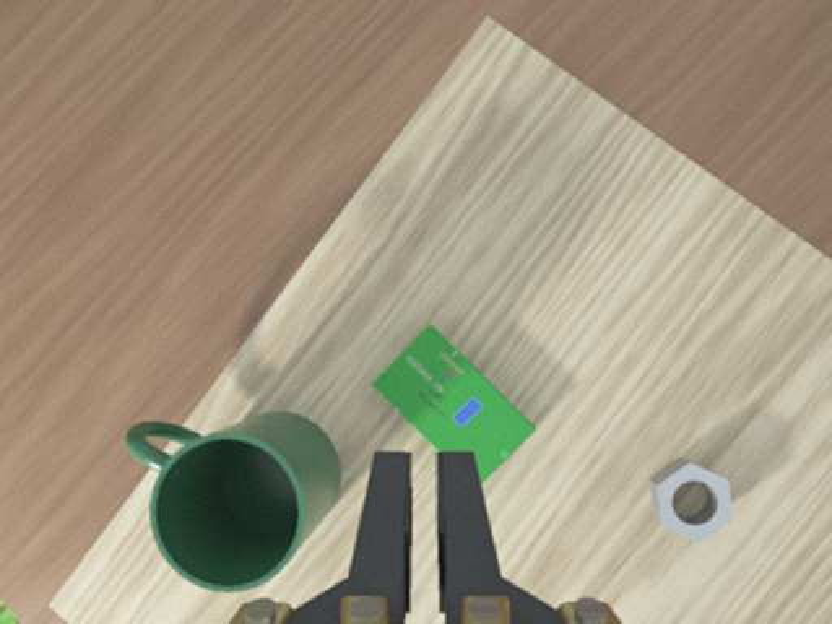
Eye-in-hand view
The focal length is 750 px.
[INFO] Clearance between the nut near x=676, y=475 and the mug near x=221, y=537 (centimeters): 18.1 centimeters
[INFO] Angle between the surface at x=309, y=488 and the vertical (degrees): 1°
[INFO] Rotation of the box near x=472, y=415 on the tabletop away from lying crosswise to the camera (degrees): 45°
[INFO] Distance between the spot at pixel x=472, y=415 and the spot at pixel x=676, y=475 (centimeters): 11.7 centimeters
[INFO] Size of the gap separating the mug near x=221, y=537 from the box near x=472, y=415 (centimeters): 4.2 centimeters
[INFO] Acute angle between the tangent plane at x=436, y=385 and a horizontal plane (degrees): 0°
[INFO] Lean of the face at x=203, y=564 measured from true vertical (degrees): 0°
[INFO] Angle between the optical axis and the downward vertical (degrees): 5°
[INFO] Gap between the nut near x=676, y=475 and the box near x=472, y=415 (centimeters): 7.2 centimeters
